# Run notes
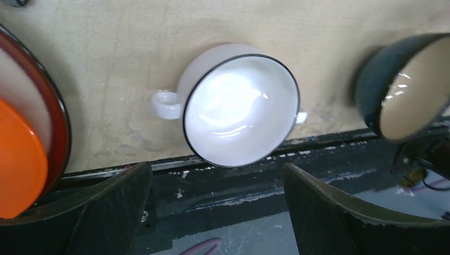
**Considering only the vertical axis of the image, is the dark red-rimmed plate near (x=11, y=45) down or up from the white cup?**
up

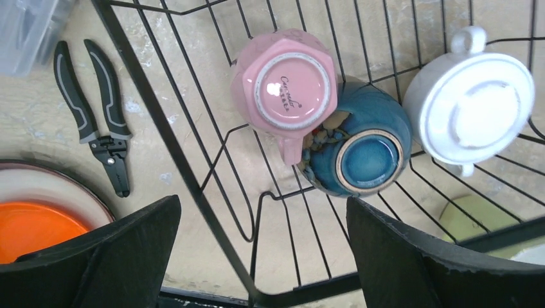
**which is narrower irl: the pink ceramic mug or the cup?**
the pink ceramic mug

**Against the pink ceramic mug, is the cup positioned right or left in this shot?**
right

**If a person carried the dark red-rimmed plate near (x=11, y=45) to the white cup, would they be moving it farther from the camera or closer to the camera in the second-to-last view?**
farther

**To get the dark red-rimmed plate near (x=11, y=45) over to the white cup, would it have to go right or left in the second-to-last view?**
right

